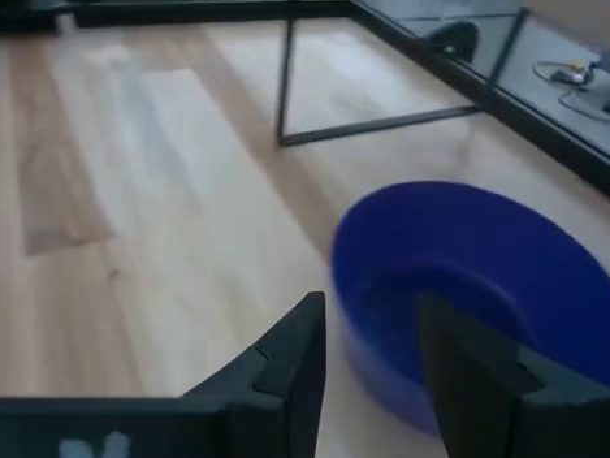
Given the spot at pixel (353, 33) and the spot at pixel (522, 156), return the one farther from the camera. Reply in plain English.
I think the spot at pixel (353, 33).
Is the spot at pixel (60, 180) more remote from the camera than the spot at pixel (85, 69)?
no
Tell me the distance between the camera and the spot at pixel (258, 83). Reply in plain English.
Around 35.7 cm.
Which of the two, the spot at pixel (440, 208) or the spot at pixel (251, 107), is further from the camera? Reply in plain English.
The spot at pixel (251, 107) sits farther back.
